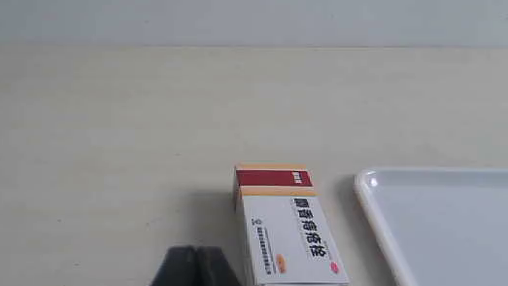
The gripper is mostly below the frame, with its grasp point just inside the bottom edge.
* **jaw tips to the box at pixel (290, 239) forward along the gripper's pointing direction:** 7.4 in.
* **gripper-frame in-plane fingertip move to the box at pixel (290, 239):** Right: 2.5 in, down: 3.9 in.
